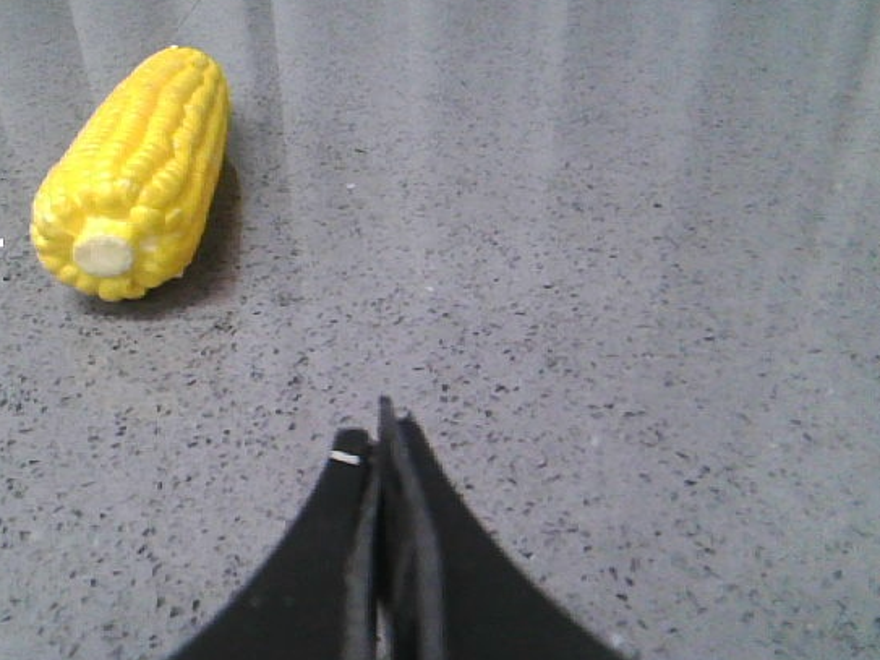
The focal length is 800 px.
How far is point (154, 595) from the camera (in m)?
0.167
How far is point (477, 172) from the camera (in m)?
0.329
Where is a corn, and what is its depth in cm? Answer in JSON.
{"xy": [138, 171], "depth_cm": 23.4}
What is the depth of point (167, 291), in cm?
26.2
